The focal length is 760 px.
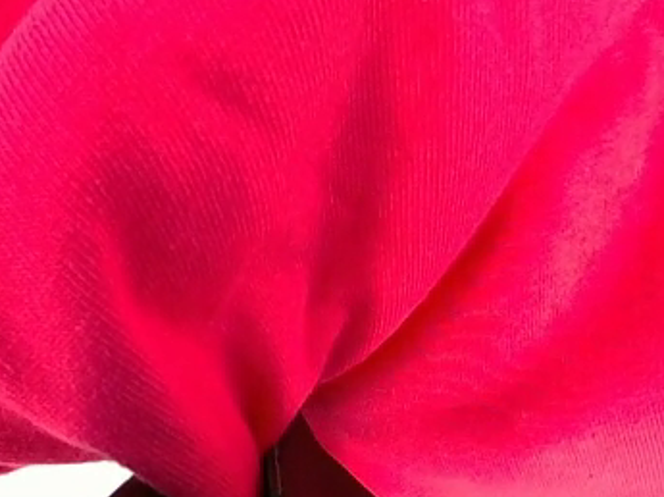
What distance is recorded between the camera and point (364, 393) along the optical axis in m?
0.14

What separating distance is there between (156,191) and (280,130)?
0.063 feet

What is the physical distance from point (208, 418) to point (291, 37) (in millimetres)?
50

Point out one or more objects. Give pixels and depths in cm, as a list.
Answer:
- cloth (410, 187): 11.5 cm

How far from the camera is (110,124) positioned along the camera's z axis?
88mm

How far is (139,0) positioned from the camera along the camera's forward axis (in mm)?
90

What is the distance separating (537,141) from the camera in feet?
0.43

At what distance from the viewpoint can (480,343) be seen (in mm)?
139

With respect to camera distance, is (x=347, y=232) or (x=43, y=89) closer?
(x=43, y=89)

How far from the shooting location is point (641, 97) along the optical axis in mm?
137

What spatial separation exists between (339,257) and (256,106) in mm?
27

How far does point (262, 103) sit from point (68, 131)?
0.084 ft

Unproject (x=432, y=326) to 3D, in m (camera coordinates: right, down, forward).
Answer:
(0.018, 0.014, 0.137)

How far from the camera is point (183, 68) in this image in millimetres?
93

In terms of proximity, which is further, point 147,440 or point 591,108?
point 591,108

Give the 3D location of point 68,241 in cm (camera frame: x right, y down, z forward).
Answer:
(-3.1, -0.1, 8.6)

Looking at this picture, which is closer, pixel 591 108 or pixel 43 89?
pixel 43 89

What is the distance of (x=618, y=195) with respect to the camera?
0.14m
